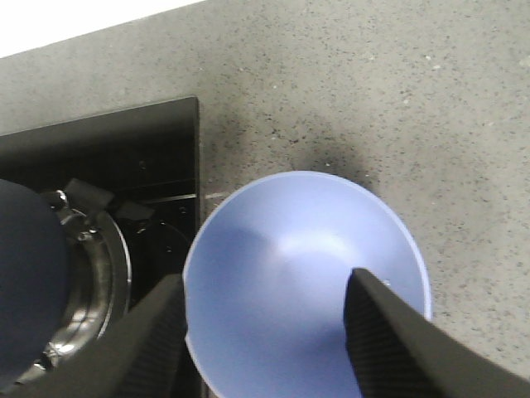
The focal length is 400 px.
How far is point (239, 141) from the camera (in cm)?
36.1
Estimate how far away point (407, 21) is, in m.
0.345
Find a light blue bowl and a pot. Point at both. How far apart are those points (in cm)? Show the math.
Light blue bowl: pixel (306, 281), depth ≈ 30.2 cm
Pot: pixel (25, 281), depth ≈ 25.7 cm
Difference across the image ≈ 18.2 cm
Depth difference = 30.2 − 25.7 = 4.5 cm
Total distance = √(difference across the image² + depth difference²) = √(18.2² + 4.5²) = 18.7 cm
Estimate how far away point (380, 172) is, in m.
0.315
